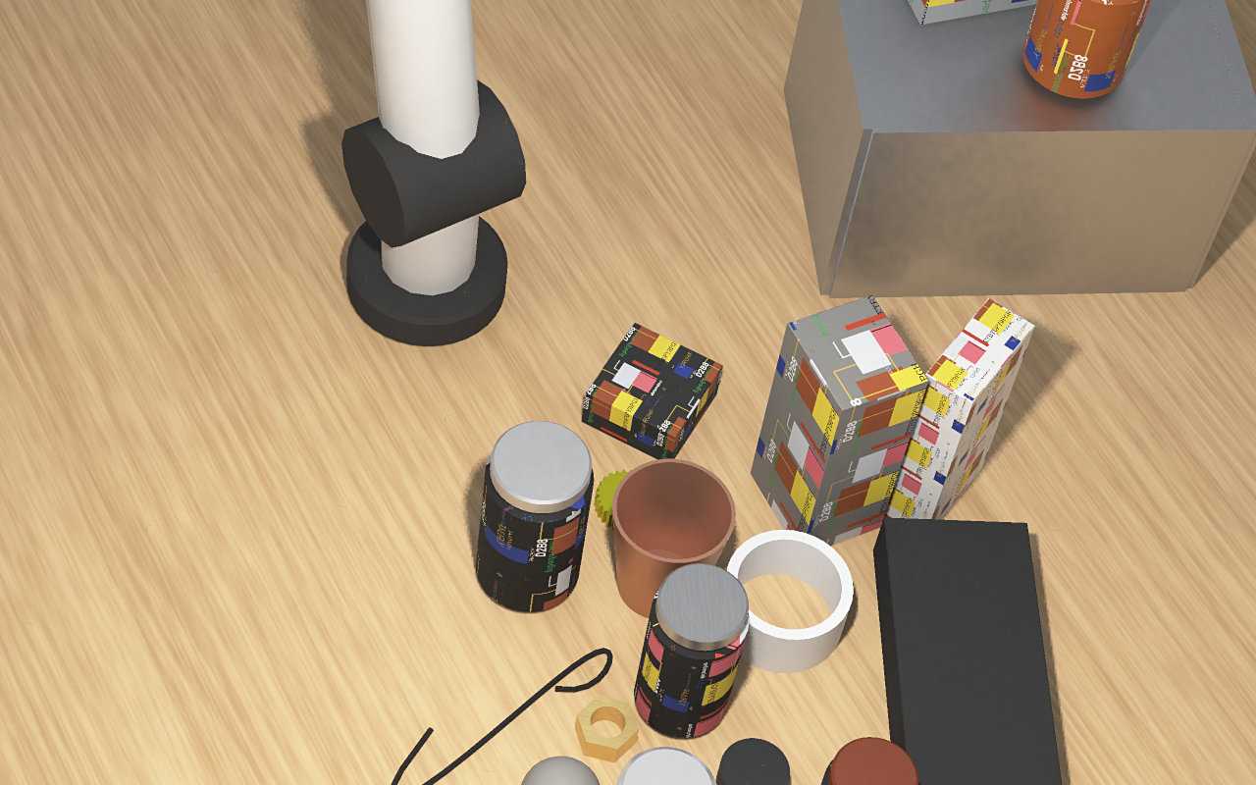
**Give me the direct distance from point (351, 285) to the box at (837, 422). Roughly is fine.**
Approx. 0.4 meters.

**Give me the direct distance from the jar at (692, 650) to point (340, 279). Roughly is fine.**
Approx. 0.5 meters.

**Give me the direct distance from point (876, 143) to point (312, 625). Roughly is fine.**
Approx. 0.5 meters.

